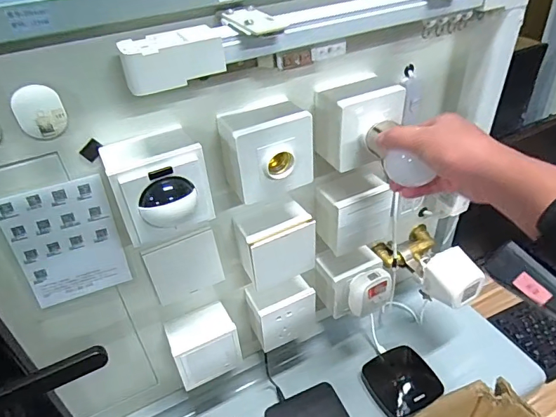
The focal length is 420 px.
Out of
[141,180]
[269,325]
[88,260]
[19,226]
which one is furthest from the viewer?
[269,325]

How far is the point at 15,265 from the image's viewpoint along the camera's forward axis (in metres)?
0.437

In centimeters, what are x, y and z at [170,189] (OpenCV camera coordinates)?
(-10.0, -1.7, 39.3)

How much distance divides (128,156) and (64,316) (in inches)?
9.52

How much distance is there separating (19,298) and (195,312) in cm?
21.8

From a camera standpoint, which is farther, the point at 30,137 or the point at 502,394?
the point at 502,394

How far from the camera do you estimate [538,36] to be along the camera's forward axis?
3.853ft

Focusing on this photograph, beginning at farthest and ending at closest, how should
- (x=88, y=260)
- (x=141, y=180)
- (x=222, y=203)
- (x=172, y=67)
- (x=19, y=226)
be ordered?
(x=222, y=203) → (x=88, y=260) → (x=19, y=226) → (x=141, y=180) → (x=172, y=67)

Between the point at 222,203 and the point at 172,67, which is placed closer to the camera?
the point at 172,67

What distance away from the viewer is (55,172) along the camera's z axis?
1.328 ft

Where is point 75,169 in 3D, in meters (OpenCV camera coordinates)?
(-0.197, -0.038, 0.411)

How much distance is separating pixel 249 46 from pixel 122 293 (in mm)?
335

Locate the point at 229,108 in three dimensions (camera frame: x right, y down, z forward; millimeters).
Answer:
(-52, -107, 452)

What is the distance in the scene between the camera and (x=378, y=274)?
0.604 m

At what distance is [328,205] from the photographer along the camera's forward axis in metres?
0.549

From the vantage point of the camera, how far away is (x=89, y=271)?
1.571 ft

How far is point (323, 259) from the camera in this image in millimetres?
646

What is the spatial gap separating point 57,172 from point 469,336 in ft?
2.323

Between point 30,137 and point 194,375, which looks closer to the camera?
point 30,137

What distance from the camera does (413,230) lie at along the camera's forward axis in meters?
0.752

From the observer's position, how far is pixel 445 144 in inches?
14.87

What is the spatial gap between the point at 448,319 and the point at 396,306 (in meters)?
0.093

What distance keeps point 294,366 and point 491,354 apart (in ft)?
1.140
